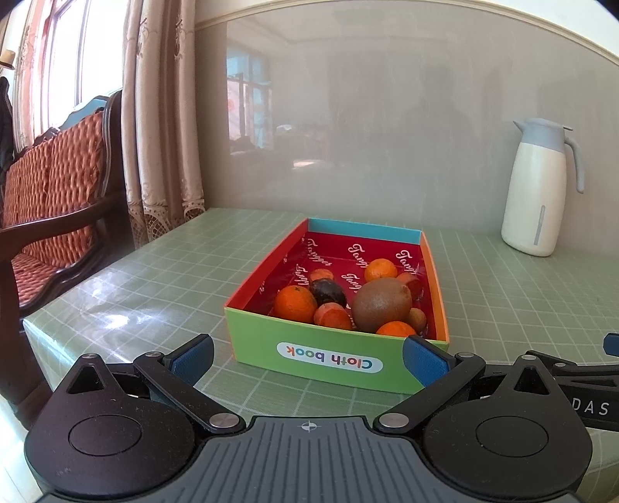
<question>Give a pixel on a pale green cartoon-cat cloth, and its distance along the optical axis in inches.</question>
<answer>Pale green cartoon-cat cloth not visible.</answer>
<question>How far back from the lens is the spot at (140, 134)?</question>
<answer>21.9 inches.</answer>
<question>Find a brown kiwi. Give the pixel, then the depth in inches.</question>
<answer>(380, 305), 9.6 inches</answer>
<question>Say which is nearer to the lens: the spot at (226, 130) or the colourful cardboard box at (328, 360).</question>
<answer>The colourful cardboard box at (328, 360).</answer>
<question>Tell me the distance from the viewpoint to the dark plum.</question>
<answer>10.9 inches.</answer>
